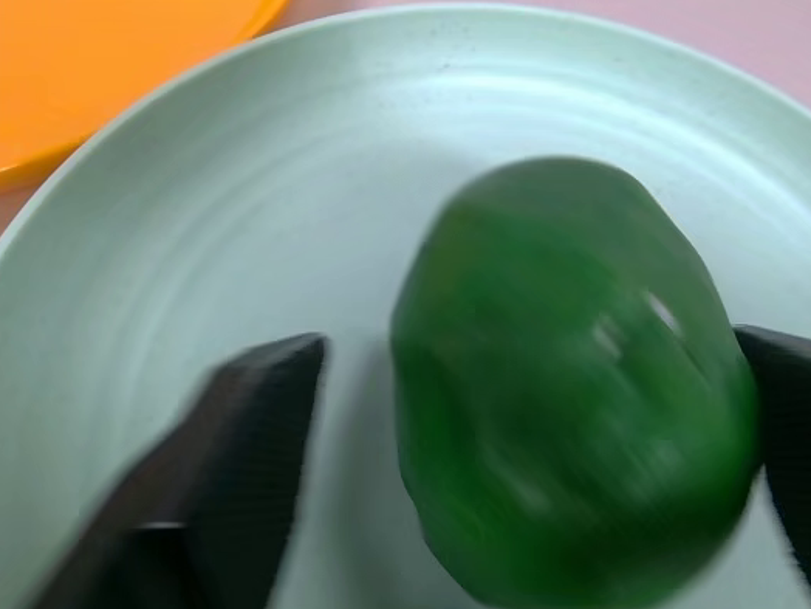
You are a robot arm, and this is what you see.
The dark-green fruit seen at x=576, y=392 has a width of 5.0 cm.
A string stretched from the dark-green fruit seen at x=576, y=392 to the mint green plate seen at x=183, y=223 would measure 9.3 cm.
